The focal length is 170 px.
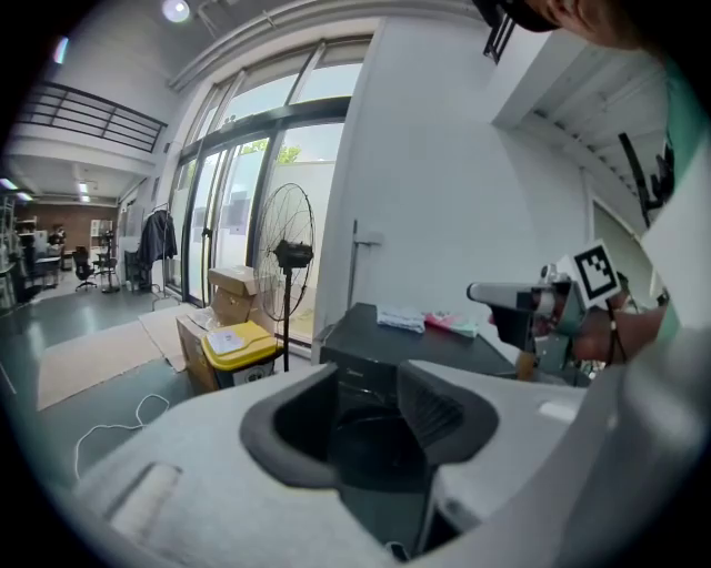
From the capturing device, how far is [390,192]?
3.388 feet

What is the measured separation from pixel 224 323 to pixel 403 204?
159.6cm

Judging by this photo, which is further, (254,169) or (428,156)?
(254,169)

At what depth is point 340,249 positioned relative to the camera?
1138 millimetres

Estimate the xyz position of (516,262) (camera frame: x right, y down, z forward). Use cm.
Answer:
(108.5, -13.3, 91.8)

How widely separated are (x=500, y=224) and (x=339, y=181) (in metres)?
1.153

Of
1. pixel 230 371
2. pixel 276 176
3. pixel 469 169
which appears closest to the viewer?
pixel 230 371

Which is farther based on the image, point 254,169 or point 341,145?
point 254,169

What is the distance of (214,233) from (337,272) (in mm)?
1772

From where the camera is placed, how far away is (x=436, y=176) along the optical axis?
962mm

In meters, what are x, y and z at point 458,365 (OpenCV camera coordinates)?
(0.266, 0.230, 0.391)

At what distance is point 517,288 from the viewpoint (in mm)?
143

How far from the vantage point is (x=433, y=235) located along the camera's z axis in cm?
101.6

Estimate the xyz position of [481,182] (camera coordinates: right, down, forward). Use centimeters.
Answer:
(83.1, -68.1, 90.2)

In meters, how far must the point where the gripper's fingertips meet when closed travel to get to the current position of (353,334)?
0.431

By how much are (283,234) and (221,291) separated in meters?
0.764

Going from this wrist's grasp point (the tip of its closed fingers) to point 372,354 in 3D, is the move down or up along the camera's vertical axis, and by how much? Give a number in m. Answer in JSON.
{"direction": "down", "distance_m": 0.140}

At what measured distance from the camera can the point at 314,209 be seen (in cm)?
143.0

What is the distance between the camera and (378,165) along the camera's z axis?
40.24 inches

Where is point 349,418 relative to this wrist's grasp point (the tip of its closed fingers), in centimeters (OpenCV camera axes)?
(-4.1, 36.2, 31.1)

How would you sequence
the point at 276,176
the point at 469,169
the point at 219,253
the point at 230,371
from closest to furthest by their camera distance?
1. the point at 230,371
2. the point at 469,169
3. the point at 276,176
4. the point at 219,253

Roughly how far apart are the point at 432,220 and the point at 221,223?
225.5 cm

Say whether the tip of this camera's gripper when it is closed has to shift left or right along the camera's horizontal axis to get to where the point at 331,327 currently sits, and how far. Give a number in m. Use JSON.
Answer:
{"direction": "left", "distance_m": 0.199}

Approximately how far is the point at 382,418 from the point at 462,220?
1150 millimetres

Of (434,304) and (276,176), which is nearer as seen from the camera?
(434,304)

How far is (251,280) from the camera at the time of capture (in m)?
1.108

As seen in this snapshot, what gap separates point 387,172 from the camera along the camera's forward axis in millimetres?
1018
